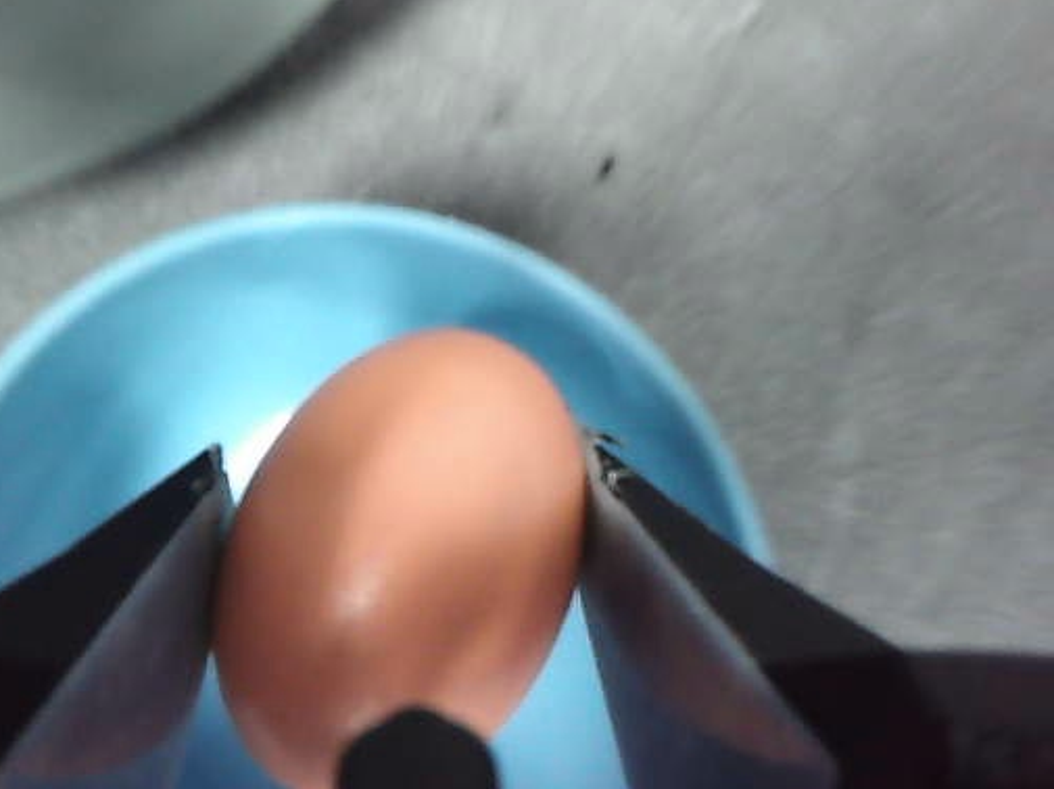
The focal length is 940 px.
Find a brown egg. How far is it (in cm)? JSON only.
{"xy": [401, 556], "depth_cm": 9.9}
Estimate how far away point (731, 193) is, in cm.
18.9
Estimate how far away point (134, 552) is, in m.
0.097
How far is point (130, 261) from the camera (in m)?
0.133
